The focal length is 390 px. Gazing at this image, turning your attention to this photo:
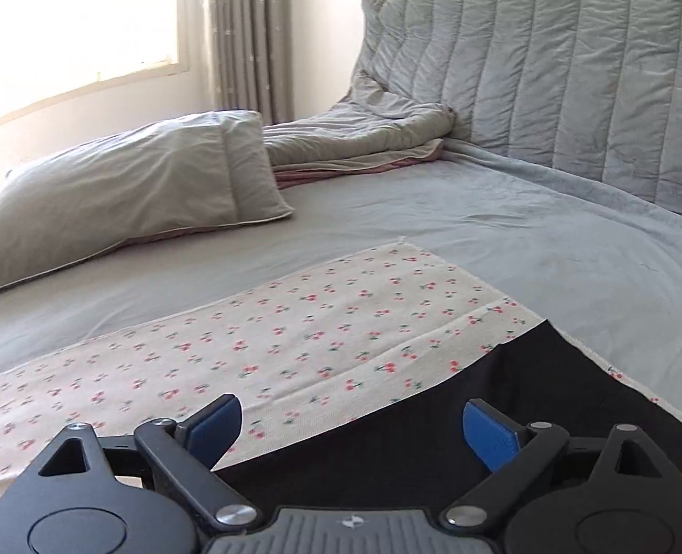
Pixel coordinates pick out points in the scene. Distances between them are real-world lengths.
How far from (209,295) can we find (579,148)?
841 millimetres

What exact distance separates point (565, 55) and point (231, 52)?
1803 millimetres

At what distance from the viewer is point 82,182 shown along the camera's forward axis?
1.943 ft

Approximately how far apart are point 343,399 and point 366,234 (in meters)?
0.341

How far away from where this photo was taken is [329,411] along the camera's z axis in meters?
0.298

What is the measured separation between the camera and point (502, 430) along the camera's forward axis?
0.109m

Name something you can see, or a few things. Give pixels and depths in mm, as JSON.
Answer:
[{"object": "pants", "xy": [522, 409], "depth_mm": 281}, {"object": "bunched grey blanket", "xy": [359, 137], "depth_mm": 985}, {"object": "quilted grey headboard", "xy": [600, 85], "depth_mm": 671}, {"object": "grey pillow", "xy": [119, 189], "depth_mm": 601}]

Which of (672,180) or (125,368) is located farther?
(672,180)

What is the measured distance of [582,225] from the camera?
64.2 centimetres

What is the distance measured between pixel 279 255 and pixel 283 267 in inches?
1.66

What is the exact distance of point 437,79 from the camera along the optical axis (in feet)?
3.622

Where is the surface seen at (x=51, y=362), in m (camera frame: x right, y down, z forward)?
(-0.336, 0.089, 0.350)

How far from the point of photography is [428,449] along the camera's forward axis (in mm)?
258

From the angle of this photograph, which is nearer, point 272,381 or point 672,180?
point 272,381

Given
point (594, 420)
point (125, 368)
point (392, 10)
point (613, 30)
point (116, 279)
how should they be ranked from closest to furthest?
point (594, 420), point (125, 368), point (116, 279), point (613, 30), point (392, 10)

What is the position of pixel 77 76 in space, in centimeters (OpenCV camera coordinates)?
(-149.6, -118.1, 162.0)

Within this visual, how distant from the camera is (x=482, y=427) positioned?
123 millimetres

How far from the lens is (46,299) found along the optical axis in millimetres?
480
